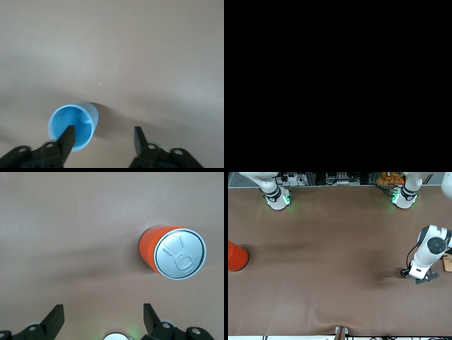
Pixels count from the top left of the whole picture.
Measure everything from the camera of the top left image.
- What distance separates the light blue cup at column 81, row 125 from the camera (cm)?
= 31.9
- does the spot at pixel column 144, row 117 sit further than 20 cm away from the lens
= yes
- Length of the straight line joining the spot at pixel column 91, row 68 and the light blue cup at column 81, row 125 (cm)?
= 13.7
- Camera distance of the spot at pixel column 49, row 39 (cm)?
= 33.0
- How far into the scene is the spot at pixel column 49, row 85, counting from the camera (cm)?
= 33.3
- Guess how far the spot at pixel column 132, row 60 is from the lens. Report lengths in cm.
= 31.7
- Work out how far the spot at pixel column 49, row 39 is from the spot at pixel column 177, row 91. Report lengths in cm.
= 33.0
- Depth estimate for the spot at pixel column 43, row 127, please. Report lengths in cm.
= 33.8
